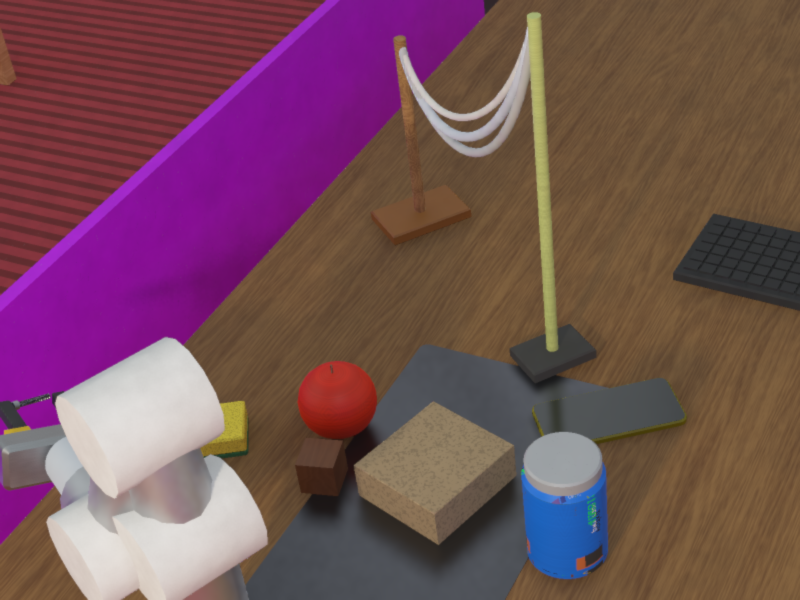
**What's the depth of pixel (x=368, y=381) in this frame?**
1.46 metres

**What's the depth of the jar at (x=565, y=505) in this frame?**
1.23 metres

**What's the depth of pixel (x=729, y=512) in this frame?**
1.34 metres

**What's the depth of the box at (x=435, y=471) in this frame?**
1.37 metres

